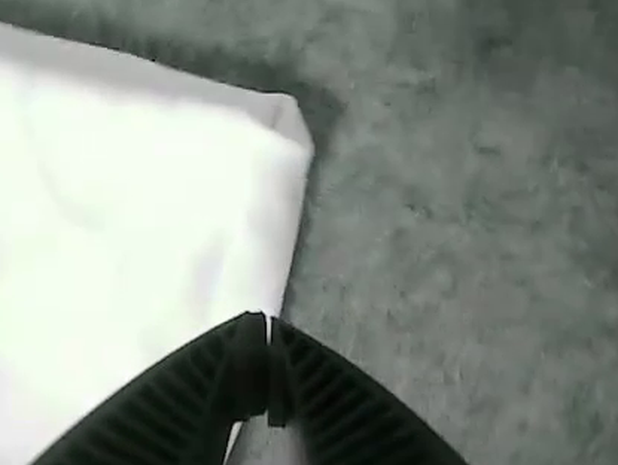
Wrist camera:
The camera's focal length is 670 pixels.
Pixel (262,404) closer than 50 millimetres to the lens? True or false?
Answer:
false
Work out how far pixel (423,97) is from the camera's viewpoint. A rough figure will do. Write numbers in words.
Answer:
two hundred three millimetres
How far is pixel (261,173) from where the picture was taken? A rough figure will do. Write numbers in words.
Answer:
two hundred ten millimetres
